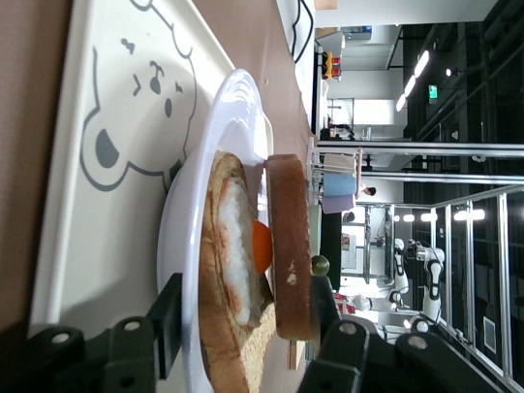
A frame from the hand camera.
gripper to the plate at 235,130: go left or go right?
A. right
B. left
B. left
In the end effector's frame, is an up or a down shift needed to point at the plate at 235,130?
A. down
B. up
B. up
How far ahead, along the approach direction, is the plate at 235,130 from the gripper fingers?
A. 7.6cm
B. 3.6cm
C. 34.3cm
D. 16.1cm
A. 7.6cm
